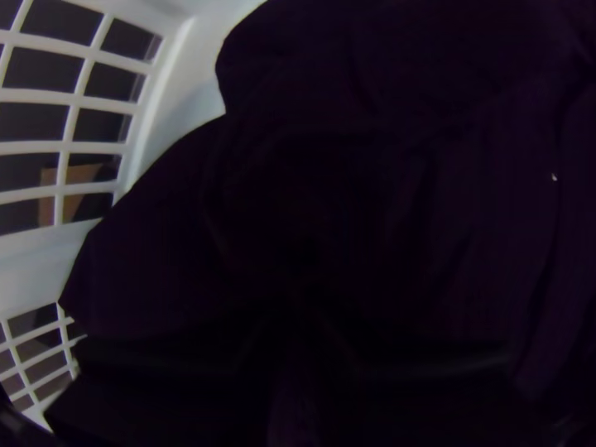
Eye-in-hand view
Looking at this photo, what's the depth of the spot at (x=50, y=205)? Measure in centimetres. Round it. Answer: 9 centimetres
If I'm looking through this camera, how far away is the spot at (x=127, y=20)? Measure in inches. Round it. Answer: 3 inches
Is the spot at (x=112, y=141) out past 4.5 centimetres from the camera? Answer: yep
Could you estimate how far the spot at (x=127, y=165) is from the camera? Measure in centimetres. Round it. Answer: 12 centimetres
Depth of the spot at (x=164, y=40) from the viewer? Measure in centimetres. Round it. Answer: 10 centimetres
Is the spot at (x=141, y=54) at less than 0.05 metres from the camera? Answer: nope
